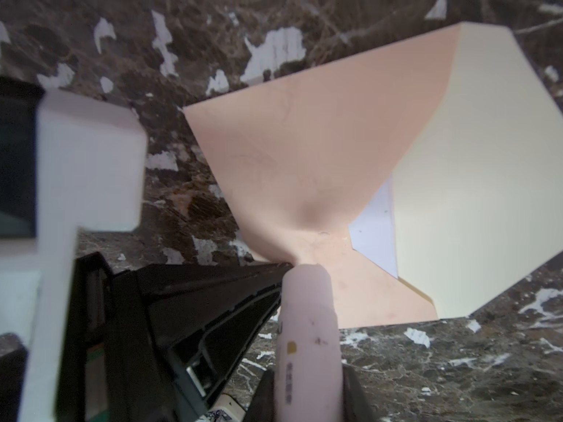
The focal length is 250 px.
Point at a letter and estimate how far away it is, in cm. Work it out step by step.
Location: (375, 231)
Edge pixels: (349, 230), (394, 227)
Size in pixels = √((394 - 349)² + (230 - 227)²) = 45 px
Real size ≈ 2.5 cm
Distance from the camera = focal length · real size / size in pixels = 250 · 2.5 / 45 = 13.9 cm
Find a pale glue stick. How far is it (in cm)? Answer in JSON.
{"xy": [307, 322], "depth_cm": 9.0}
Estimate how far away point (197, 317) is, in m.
0.101
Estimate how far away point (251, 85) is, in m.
0.103
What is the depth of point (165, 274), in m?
0.114
